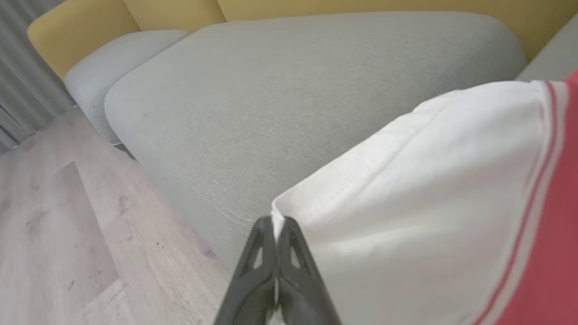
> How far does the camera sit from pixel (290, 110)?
48.4 centimetres.
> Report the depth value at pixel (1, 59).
243.7 centimetres.
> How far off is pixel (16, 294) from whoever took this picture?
99.9 centimetres.
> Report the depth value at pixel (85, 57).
206.4 centimetres.
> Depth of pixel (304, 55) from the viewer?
61.2 centimetres.
